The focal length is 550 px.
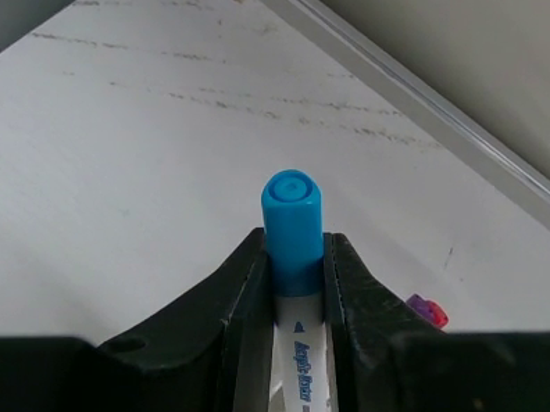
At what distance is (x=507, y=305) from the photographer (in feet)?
1.11

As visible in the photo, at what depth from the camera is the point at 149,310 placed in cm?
30.2

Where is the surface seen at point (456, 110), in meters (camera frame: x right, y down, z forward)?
(0.137, -0.073, 0.399)

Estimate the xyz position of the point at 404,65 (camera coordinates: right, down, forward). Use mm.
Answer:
(106, -114, 430)

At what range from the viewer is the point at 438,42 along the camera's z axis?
38.6 centimetres

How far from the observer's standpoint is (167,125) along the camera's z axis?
13.41 inches

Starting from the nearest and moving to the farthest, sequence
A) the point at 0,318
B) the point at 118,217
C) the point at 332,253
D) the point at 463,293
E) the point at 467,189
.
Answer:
the point at 332,253, the point at 0,318, the point at 118,217, the point at 463,293, the point at 467,189

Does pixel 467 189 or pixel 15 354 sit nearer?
pixel 15 354

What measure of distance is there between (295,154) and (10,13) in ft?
0.85

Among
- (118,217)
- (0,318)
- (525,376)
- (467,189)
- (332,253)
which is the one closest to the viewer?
(525,376)

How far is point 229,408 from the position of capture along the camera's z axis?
0.238ft

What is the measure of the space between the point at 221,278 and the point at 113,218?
22.2cm

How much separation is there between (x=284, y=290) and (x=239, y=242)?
190 mm

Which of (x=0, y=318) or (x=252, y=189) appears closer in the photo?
(x=0, y=318)

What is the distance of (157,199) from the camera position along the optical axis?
0.32 metres

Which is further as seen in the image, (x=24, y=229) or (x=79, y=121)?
(x=79, y=121)

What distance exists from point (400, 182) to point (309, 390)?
21.9 cm

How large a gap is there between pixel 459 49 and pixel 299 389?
0.976 feet

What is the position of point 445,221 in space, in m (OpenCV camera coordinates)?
(0.112, 0.010, 0.352)

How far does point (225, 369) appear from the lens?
7.1 centimetres

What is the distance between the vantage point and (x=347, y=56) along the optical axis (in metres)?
0.39

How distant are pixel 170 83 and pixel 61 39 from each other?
7.2cm

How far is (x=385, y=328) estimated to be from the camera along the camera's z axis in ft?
0.26
